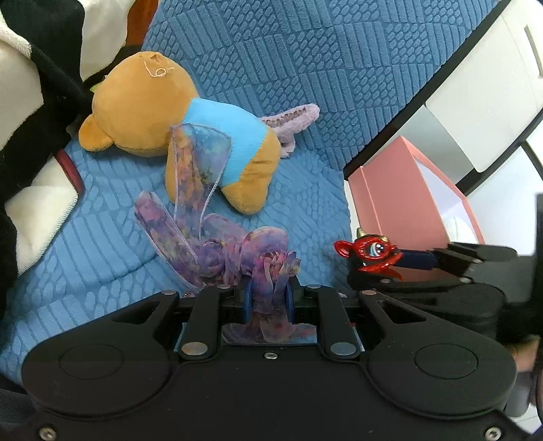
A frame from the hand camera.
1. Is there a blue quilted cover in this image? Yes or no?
yes
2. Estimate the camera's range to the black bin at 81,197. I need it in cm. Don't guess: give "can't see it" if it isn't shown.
can't see it
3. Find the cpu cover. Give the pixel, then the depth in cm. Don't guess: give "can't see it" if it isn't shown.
can't see it
